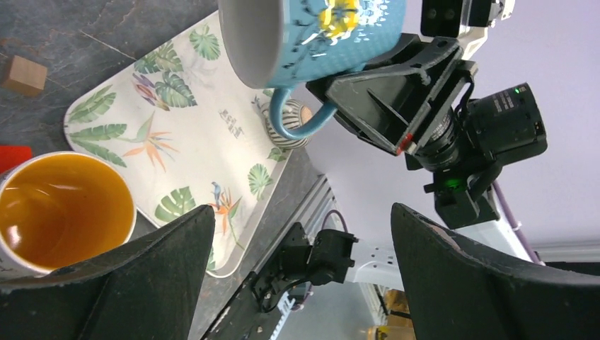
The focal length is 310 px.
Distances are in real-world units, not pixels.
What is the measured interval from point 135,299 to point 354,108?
0.597 feet

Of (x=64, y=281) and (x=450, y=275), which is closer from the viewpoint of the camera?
(x=64, y=281)

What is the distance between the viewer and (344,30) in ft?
0.529

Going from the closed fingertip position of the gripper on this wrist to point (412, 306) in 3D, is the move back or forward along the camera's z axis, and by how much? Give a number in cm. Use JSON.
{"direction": "back", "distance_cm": 3.1}

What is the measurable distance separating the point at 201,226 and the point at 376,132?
0.153 meters

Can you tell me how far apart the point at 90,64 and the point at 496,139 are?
0.450m

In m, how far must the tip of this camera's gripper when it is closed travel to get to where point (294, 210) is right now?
0.535

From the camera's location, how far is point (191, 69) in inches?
19.12

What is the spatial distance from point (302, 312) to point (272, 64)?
58.7cm

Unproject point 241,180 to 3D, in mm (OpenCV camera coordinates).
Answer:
(-111, 17, 538)

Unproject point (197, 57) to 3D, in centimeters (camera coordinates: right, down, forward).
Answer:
(-17.6, -18.6, 50.1)

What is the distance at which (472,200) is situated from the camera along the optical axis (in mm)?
326

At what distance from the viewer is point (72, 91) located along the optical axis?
0.336 metres

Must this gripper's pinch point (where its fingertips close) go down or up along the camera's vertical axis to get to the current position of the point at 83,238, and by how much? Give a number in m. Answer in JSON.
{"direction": "down", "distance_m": 0.041}

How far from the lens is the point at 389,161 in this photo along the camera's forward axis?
0.756 m

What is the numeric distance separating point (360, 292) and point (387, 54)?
2.600 feet

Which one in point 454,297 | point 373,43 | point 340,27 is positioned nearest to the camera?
point 454,297

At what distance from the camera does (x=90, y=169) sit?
24.0 centimetres

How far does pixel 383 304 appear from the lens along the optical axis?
3.394ft

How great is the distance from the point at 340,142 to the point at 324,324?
1.420 feet

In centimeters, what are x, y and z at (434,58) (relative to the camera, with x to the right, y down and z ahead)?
(9.9, -8.6, 23.3)

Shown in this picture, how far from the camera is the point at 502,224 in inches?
14.00

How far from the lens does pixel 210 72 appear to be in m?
0.520

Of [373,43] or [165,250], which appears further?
[373,43]

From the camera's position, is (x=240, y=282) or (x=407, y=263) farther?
(x=240, y=282)

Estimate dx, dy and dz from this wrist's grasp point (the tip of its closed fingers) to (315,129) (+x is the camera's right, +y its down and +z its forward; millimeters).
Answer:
(9, -48, 68)

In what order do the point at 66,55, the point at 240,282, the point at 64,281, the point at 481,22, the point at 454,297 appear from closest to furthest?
1. the point at 64,281
2. the point at 454,297
3. the point at 481,22
4. the point at 66,55
5. the point at 240,282
